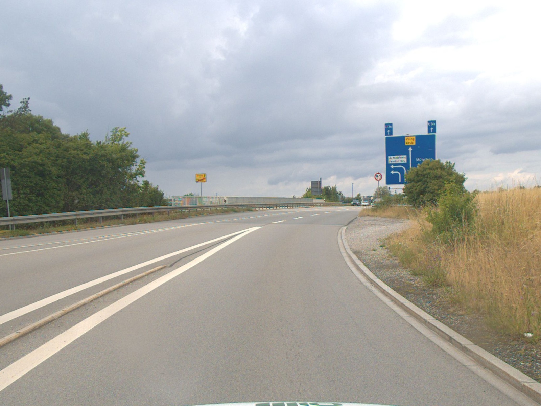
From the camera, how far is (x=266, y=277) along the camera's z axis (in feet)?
36.5

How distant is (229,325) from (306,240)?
1328 centimetres

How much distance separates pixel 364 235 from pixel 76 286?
1331 cm

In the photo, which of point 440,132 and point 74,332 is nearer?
point 74,332

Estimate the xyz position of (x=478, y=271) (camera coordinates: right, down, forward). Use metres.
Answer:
(3.44, 1.07, 9.04)

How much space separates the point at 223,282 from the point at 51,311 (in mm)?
3596

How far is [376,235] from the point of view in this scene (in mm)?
20458

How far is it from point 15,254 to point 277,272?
8.06 m

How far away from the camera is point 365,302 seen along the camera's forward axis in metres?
8.40

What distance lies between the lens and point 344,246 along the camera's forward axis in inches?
710

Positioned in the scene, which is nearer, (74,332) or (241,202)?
(74,332)

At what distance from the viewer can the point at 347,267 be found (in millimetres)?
12844

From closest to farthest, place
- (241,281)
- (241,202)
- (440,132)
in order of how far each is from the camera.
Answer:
(241,281) → (440,132) → (241,202)

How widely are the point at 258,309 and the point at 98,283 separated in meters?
3.84

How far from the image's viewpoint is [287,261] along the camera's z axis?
14.0 m

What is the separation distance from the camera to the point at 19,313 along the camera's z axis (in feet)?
25.0

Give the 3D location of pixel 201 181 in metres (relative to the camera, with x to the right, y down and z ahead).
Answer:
(-5.33, -1.57, 42.12)

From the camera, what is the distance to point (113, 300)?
28.0ft

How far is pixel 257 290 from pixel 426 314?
326cm

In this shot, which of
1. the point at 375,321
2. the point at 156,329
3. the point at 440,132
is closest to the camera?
the point at 156,329

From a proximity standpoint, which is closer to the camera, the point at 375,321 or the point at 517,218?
the point at 375,321

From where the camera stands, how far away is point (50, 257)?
1475 centimetres

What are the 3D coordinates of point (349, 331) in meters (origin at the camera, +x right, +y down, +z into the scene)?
(0.95, 1.47, 6.57)
